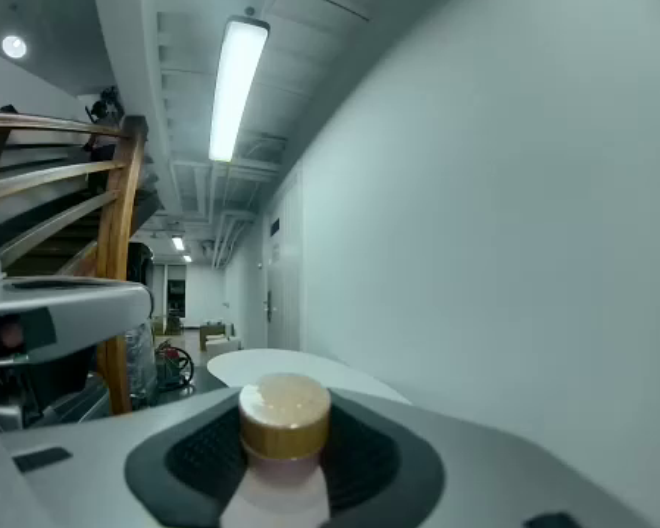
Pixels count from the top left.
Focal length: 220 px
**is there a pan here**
no

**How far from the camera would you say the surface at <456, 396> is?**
approx. 38.9 cm

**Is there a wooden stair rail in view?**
yes

